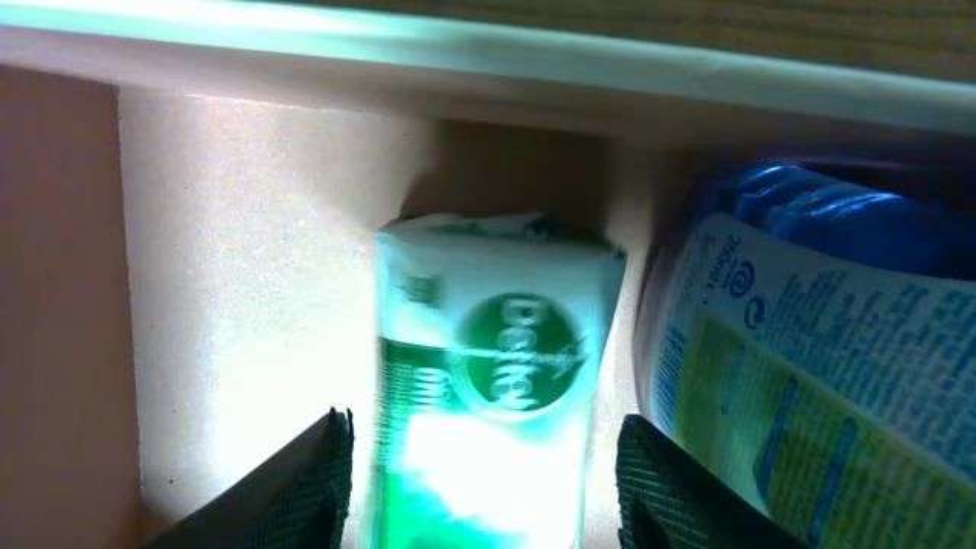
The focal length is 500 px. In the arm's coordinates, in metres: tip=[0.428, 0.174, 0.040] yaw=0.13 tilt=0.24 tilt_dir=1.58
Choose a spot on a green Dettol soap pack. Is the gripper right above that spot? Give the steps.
Green Dettol soap pack: pixel (499, 284)
Going straight down, the gripper lands at: (480, 412)
Error right in the image ≈ 0.004 m
Error up in the image ≈ 0.029 m
Image right, in the arm's axes = (cos(yaw), sin(yaw)) = (cos(0.13), sin(0.13)) = (0.992, 0.130)
Image up, in the arm's axes = (-sin(yaw), cos(yaw)) = (-0.130, 0.992)
Move = error right × image right + error up × image up = 0.004 × (0.992, 0.130) + 0.029 × (-0.130, 0.992) = (0.000, 0.029) m
Target = tip + move = (0.428, 0.174) + (0.000, 0.029) = (0.428, 0.203) m
Distance to move = √(0.000² + 0.029²) = 0.029 m
Lined up (within 0.02 m)? 0.029 ≥ 0.02, so no
